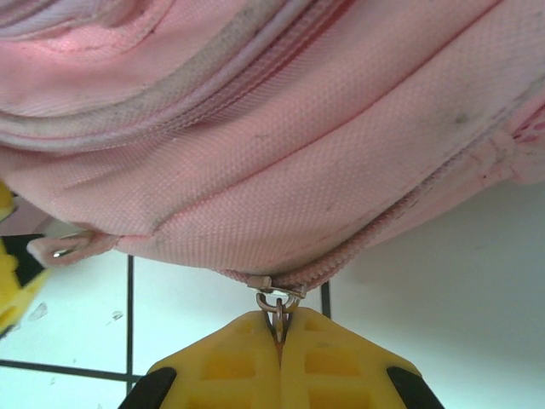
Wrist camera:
- What depth would a depth sensor at the camera report for the surface at x=235, y=141 (centimetres)? Just the number.
= 8.7
- Please report the distance between the lens and the surface at x=363, y=311. Use centimetres. Just the number.
= 13.2
- Order the surface at x=419, y=265 and the surface at x=321, y=275 by distance to the camera: which is closest?
= surface at x=321, y=275
- Tell me if the surface at x=296, y=54 is nearer to the camera than 21 centimetres.
= Yes.
